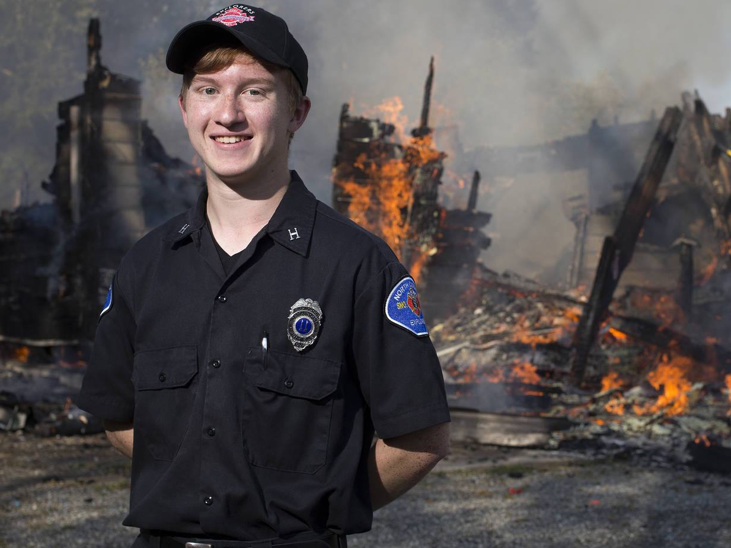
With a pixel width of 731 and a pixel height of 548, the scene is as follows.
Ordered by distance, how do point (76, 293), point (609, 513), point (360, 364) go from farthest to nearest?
point (76, 293) → point (609, 513) → point (360, 364)

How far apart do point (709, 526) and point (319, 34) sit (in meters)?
42.8

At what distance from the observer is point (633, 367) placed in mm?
10667

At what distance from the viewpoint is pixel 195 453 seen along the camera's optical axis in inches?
68.3

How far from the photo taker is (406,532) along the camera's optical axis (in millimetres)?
5597

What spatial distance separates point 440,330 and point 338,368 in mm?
11530

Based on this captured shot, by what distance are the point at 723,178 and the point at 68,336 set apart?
1081 centimetres

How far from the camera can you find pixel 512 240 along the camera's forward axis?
26.6 metres

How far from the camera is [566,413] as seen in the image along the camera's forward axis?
943cm

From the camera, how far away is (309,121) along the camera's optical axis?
3824cm

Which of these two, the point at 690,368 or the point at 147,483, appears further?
the point at 690,368

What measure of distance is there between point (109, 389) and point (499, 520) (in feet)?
14.7

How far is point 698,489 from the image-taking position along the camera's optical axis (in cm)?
670

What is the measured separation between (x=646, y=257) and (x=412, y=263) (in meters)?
8.29

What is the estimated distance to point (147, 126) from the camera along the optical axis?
42.6ft

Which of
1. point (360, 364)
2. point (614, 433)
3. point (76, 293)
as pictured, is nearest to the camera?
point (360, 364)

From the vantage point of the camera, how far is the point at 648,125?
2021cm

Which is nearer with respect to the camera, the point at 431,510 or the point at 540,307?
the point at 431,510

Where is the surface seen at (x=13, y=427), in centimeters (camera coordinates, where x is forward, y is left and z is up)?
(975, 421, -185)

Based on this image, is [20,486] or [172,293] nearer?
[172,293]

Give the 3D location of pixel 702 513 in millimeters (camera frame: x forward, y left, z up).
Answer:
(5952, -2597, -1848)

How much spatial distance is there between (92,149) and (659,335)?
28.0 ft

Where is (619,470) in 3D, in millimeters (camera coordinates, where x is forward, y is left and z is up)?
(7524, -2461, -1904)
